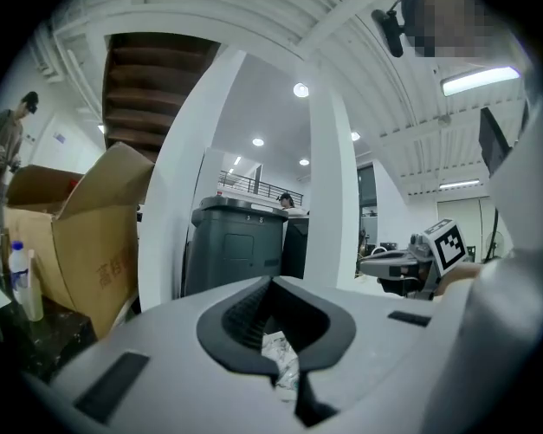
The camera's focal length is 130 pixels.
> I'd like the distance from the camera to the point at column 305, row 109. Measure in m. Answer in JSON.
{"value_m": 3.62}
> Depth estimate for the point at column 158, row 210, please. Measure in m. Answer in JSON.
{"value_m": 0.42}
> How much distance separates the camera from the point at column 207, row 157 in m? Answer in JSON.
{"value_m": 1.54}
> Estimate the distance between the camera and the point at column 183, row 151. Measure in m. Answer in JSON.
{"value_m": 0.47}
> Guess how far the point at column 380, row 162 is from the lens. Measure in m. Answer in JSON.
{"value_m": 1.97}
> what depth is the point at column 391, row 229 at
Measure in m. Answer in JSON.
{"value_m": 4.01}
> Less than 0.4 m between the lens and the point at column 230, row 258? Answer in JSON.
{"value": false}
